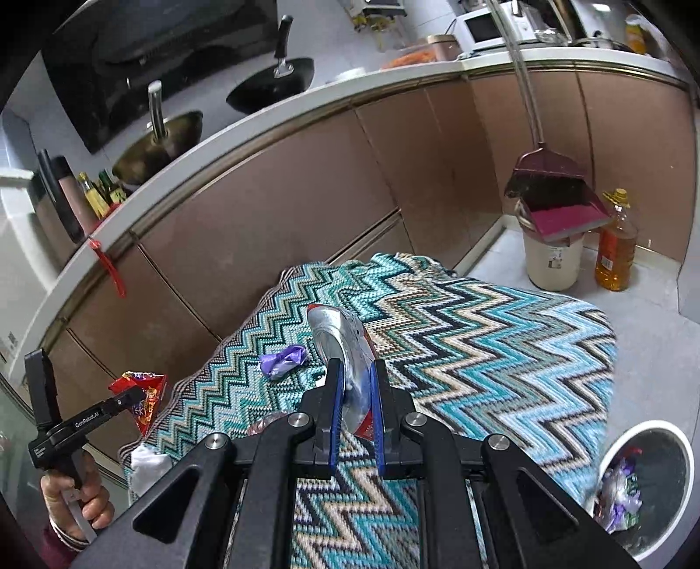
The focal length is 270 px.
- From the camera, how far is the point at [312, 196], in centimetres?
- The depth is 56.7 centimetres.
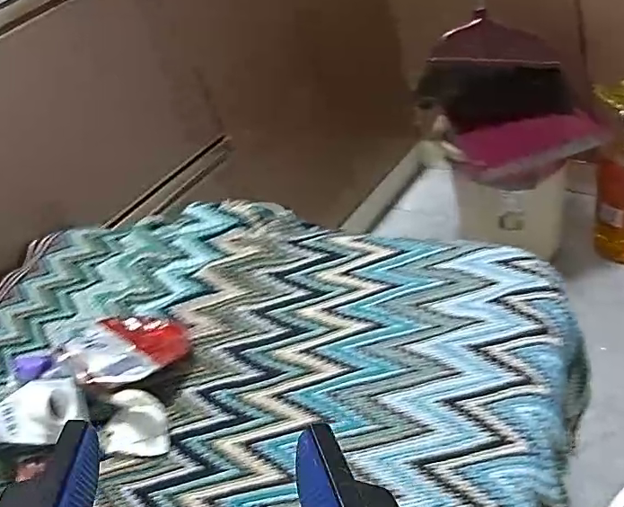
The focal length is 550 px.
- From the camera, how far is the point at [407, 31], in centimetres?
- The depth is 121.5 centimetres.
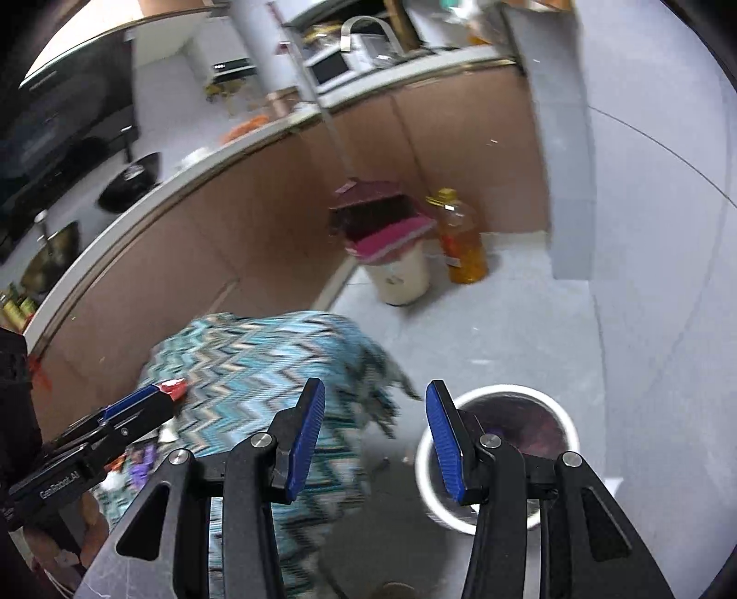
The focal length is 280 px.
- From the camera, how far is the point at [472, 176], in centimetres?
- The depth is 89.9 centimetres.
